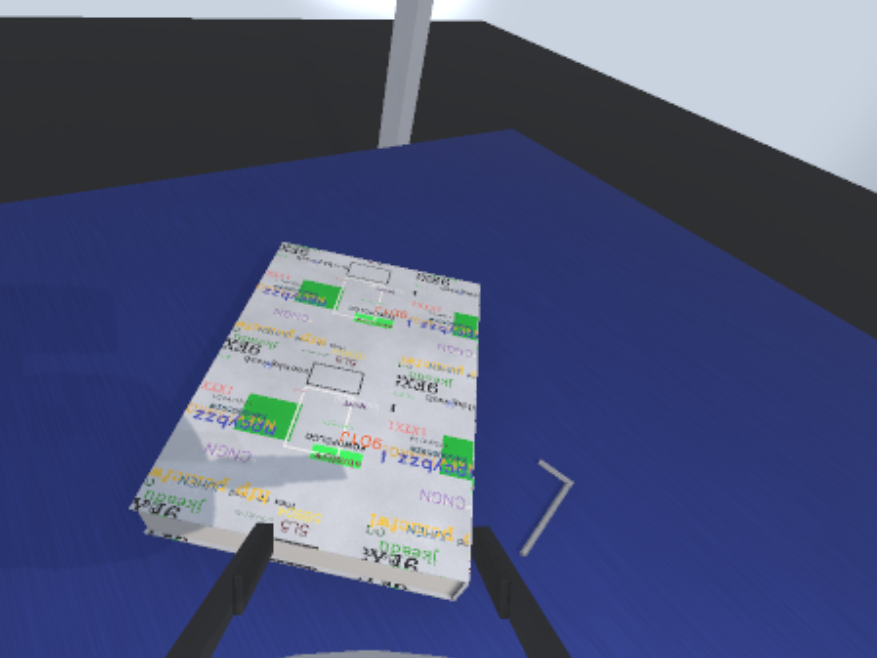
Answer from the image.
How far would my fingertips travel in a straight line to get to point <297, 254>? I need it in cm.
Point <297, 254> lies roughly 26.8 centimeters from the fingertips.
how far forward must the claw go to be level with the hex key at <551, 510>
I need it in cm.
Ignoring sideways offset, the hex key at <551, 510> is ahead of the fingertips along the approach axis by 11.8 centimeters.
Relative to the gripper, how far over to the left or right is the book at <334, 426>? I need it in cm.
To line the gripper up with the book at <334, 426>, it needs to move 2.2 centimeters to the left.
Should you shift left or right to be lined up with the hex key at <551, 510>?
To center on the hex key at <551, 510>, the arm must translate right.
pointing at point <124, 559>: required horizontal and vertical move
I need it in cm.
The planar move that aligns the end effector with point <124, 559> is 12.2 centimeters to the left and 4.1 centimeters down.
